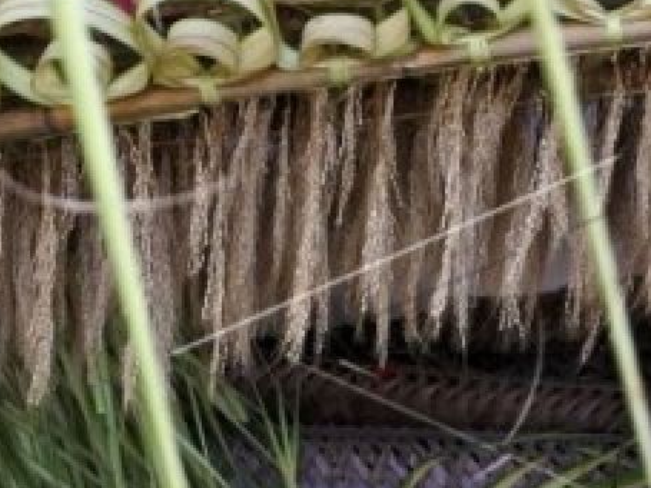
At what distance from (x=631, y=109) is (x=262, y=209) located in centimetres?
31

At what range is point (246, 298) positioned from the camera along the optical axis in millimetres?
1175

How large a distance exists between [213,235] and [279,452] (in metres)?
0.81

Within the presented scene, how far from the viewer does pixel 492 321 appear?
1.86 metres

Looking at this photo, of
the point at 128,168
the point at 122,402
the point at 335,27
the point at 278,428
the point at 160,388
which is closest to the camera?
the point at 160,388

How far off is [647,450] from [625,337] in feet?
0.09

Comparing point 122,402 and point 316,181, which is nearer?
point 316,181

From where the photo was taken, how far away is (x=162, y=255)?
118cm

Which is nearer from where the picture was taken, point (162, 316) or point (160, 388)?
point (160, 388)

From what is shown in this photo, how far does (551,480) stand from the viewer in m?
1.91

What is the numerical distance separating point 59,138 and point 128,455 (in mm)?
694

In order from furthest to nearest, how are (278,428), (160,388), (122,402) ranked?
(278,428), (122,402), (160,388)

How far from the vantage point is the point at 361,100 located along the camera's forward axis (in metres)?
1.09

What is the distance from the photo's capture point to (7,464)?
159cm

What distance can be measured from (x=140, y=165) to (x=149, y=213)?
4cm

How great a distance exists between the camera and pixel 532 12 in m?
0.22

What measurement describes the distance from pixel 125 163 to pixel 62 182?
0.05m

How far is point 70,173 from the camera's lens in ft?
3.69

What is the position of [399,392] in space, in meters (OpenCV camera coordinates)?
(0.11, 0.21, 1.99)

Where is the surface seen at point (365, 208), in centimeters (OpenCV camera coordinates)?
(3, -3, 113)

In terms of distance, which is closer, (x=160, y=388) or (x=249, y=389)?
(x=160, y=388)

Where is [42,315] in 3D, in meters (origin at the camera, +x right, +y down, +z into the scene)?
(-0.23, 0.06, 1.15)

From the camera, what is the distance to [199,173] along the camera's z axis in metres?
1.10
